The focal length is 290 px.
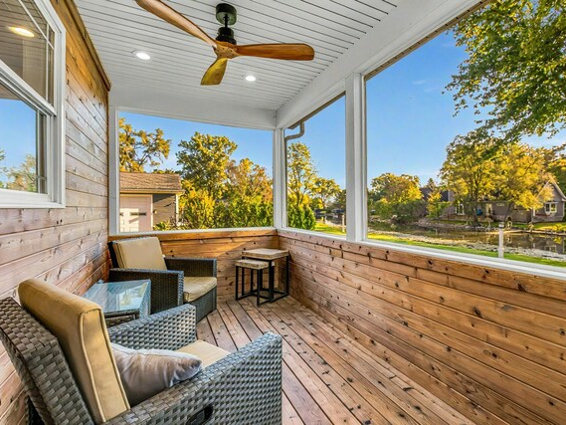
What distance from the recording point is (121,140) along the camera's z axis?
375cm

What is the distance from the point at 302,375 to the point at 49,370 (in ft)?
5.89

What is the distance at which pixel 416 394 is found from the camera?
75.8 inches

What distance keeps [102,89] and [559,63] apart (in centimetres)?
378

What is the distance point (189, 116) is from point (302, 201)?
191 centimetres

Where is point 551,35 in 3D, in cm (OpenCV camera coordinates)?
(135, -89, 141)

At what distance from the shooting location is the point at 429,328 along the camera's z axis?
6.45 ft

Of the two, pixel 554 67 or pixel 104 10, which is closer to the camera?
pixel 554 67

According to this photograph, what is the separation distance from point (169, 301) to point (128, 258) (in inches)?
29.0

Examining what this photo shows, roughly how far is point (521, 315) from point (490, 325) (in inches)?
7.5

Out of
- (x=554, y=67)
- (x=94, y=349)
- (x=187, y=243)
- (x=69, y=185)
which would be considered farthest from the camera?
(x=187, y=243)

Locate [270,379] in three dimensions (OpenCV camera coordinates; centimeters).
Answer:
(-6, 76, 134)

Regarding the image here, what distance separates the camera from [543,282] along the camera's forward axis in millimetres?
1346

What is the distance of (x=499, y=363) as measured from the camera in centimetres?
155

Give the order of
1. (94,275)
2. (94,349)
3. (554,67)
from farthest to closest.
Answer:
(94,275) → (554,67) → (94,349)

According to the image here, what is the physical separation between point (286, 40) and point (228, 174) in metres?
2.02

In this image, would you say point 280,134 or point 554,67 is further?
point 280,134

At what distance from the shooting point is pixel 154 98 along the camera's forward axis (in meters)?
3.82

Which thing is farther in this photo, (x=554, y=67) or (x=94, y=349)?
(x=554, y=67)

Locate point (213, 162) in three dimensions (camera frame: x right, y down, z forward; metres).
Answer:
(-0.97, -0.70, 4.20)

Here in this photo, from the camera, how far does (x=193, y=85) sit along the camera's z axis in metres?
3.64

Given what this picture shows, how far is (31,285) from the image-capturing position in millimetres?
1037

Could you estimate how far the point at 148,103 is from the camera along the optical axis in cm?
378
